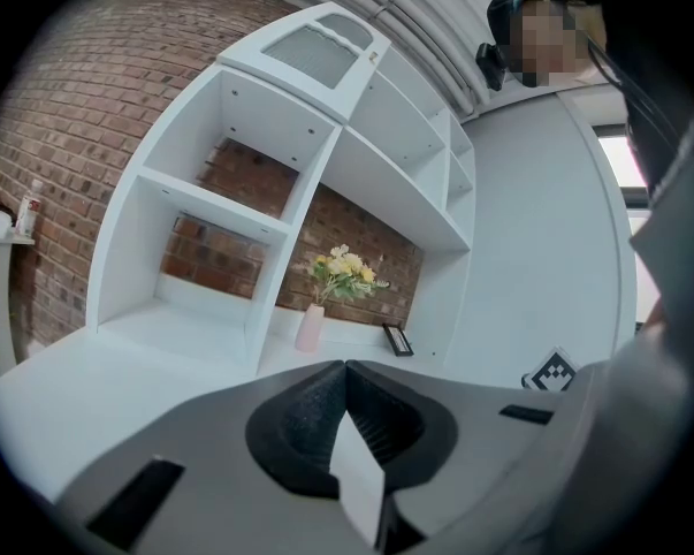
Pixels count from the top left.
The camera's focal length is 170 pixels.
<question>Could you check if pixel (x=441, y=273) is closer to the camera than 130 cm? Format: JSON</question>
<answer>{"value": true}</answer>
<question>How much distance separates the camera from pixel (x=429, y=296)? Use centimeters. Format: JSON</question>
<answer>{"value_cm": 75.0}</answer>
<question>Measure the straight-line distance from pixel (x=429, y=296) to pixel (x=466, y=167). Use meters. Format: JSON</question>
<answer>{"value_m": 0.705}</answer>
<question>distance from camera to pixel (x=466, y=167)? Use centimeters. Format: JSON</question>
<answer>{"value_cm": 70.7}</answer>
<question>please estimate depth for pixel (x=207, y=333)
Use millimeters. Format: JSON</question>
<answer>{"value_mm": 293}</answer>
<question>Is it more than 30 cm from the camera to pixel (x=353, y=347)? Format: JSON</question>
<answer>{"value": true}</answer>
